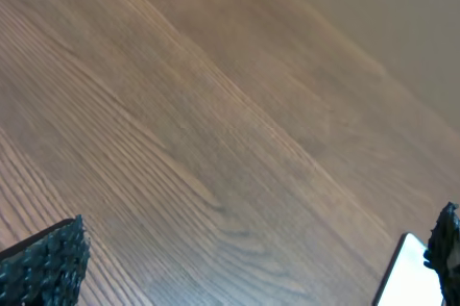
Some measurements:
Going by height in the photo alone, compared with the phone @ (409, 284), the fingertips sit higher.
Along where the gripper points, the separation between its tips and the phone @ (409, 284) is 21.6 cm.
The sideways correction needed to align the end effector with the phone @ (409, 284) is 20.1 cm to the right.
